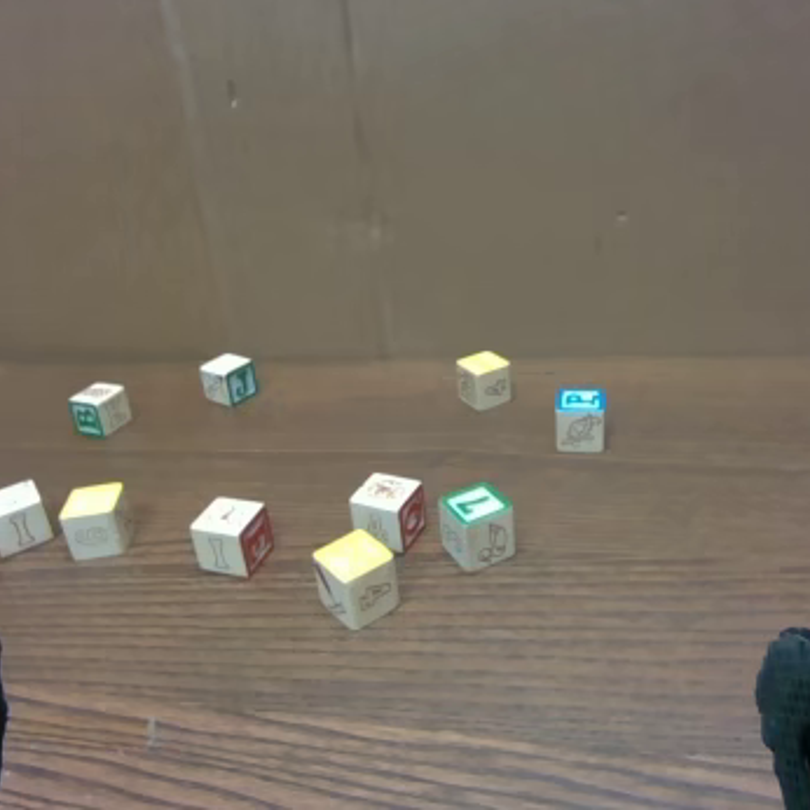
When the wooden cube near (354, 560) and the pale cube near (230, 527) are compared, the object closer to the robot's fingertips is the wooden cube.
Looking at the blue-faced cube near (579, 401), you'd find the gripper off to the left in this shot.
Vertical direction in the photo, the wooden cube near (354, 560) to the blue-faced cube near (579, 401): up.
